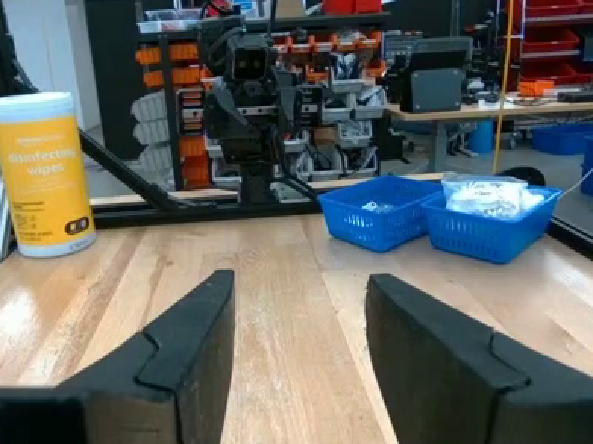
(1) Let me know the depth of the surface at (x=413, y=32).
A. 4.8 meters B. 22.2 meters C. 47.8 meters D. 10.3 meters
Solution: A. 4.8 meters
(2) Am I right that the surface at (x=21, y=123) is closer to the camera than the surface at (x=105, y=61), or not?
A. Yes B. No
Solution: A. Yes
(3) Which has more distance from the camera: the surface at (x=440, y=56) or the surface at (x=417, y=326)?
A. the surface at (x=440, y=56) B. the surface at (x=417, y=326)
Solution: A. the surface at (x=440, y=56)
(4) Give me the direct distance from the surface at (x=417, y=326) to the surface at (x=197, y=167).
A. 3.8 meters B. 2.7 meters
Solution: B. 2.7 meters
(5) From where the camera stands, is the surface at (x=197, y=167) or the surface at (x=363, y=194) closer?
A. the surface at (x=363, y=194) B. the surface at (x=197, y=167)
Solution: A. the surface at (x=363, y=194)
(6) Can you estimate how far the surface at (x=105, y=61) is from the surface at (x=363, y=194)?
A. 9.3 meters B. 2.1 meters C. 1.0 meters D. 4.4 meters
Solution: D. 4.4 meters
